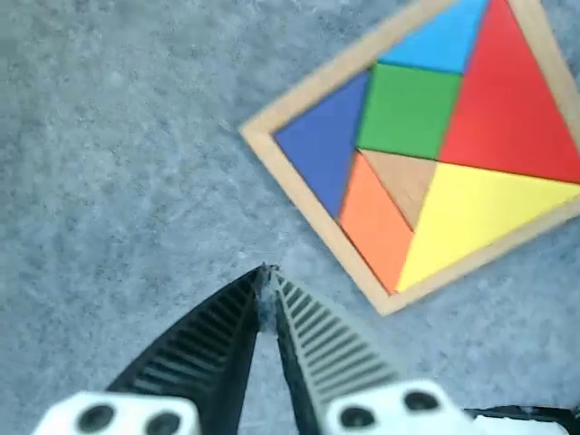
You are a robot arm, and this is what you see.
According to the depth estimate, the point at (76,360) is 0.24 meters from the camera.
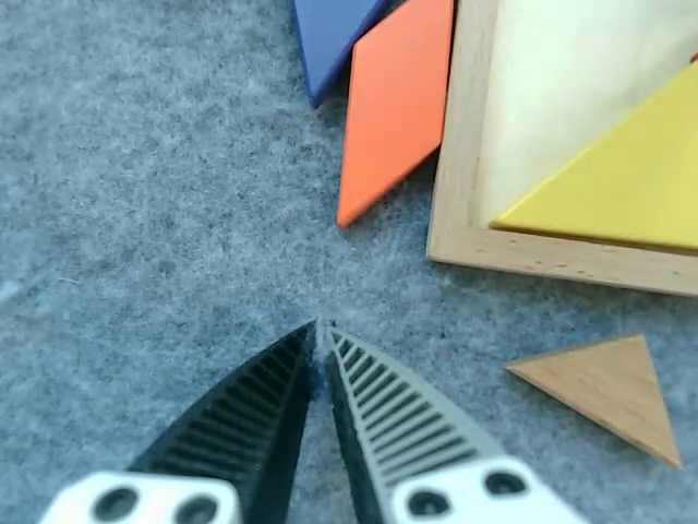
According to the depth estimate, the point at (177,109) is 0.14 meters from the camera.
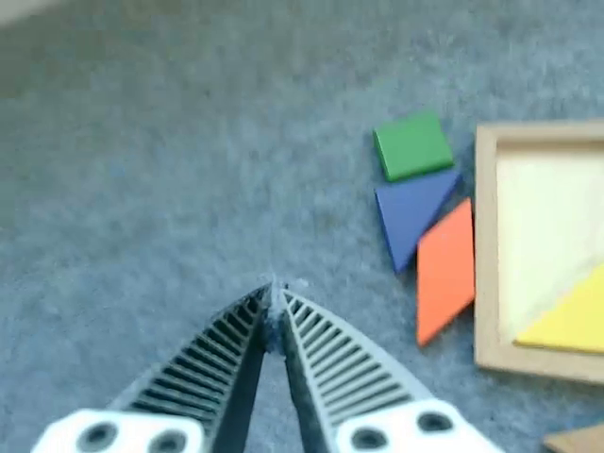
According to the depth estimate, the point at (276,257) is 0.24 meters from the camera.
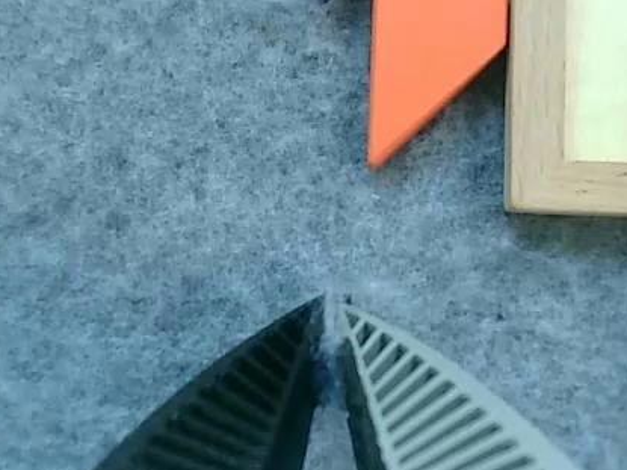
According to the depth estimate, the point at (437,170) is 0.13 meters from the camera.
